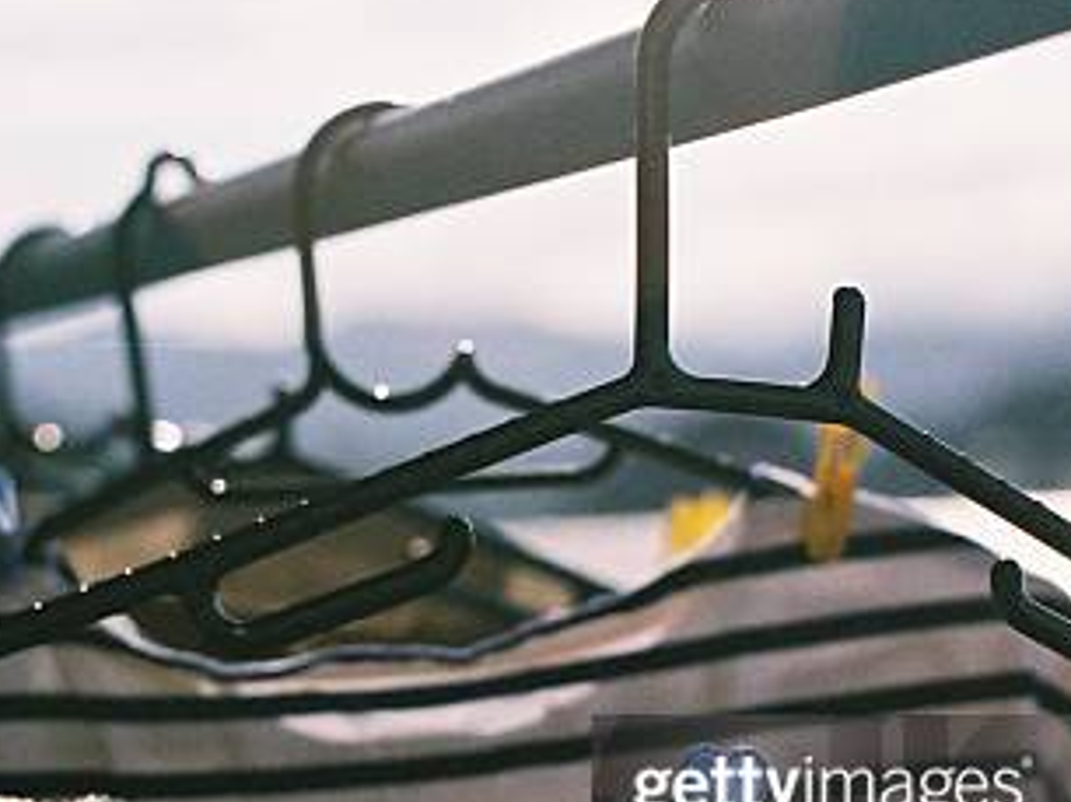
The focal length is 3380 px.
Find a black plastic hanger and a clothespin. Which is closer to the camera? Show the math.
Black plastic hanger: at (589, 415), depth: about 78.7 cm
Clothespin: at (834, 492), depth: about 101.4 cm
Depths: 78.7 < 101.4
Answer: black plastic hanger
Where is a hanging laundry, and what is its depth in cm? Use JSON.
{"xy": [365, 751], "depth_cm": 102.9}
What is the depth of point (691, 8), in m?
0.804
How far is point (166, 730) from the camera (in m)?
1.017
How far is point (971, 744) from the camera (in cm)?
85.1
